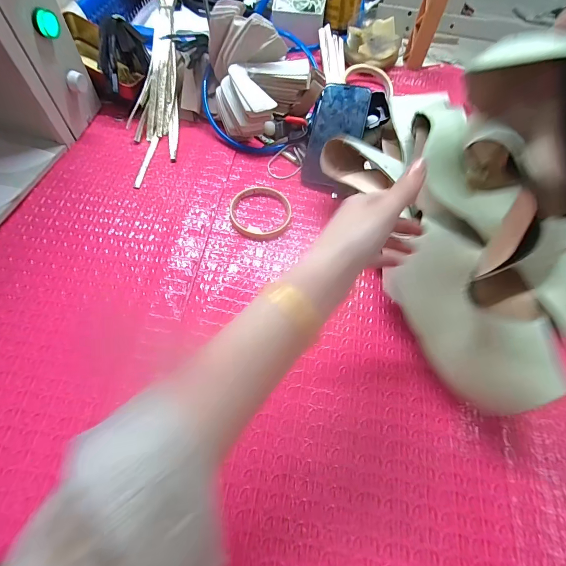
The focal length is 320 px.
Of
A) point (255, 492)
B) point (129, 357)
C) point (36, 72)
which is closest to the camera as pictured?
point (255, 492)

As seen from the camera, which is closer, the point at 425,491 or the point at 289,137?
the point at 425,491

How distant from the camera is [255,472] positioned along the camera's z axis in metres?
0.310

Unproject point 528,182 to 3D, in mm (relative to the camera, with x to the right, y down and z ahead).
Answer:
(177, -72, 234)

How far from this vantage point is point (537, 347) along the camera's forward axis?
313 mm

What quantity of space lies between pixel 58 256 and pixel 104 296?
8.6 centimetres

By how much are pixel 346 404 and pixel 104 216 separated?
389 mm

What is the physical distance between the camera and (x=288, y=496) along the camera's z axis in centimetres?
30.2

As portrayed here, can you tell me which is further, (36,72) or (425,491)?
(36,72)

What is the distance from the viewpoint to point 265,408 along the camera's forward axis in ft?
1.106

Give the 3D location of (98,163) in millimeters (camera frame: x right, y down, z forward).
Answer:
(-276, -179, 488)

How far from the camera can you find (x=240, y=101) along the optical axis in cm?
46.6

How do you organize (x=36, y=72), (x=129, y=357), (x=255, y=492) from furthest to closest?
(x=36, y=72) → (x=129, y=357) → (x=255, y=492)

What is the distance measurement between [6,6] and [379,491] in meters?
0.637

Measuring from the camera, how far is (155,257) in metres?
0.412

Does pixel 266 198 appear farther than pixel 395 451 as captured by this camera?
Yes

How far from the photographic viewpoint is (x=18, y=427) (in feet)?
1.032

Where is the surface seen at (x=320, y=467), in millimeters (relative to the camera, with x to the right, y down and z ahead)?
(36, 179, 315)

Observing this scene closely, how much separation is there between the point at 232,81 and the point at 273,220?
0.213 metres

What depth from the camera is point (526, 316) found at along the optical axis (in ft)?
1.079

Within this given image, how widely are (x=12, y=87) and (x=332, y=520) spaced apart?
0.609 metres

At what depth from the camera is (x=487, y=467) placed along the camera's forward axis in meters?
0.324

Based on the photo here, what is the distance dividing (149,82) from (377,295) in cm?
47.1
